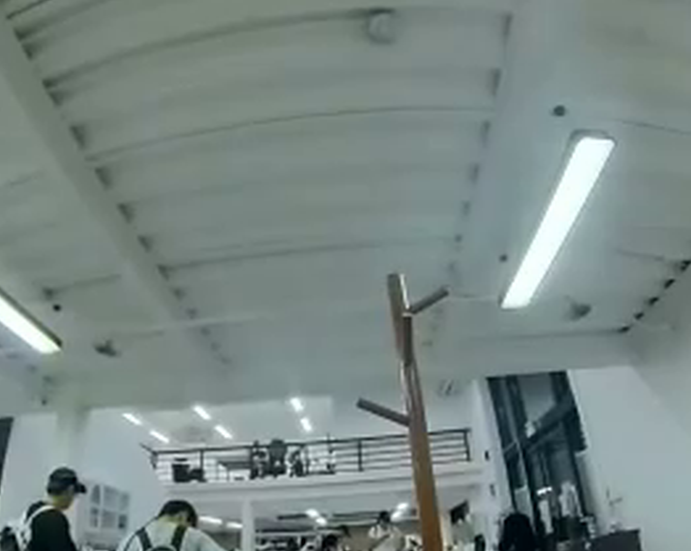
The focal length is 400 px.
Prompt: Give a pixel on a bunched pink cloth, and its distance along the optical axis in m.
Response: not in view

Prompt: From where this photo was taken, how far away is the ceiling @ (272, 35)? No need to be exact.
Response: 1.8 meters

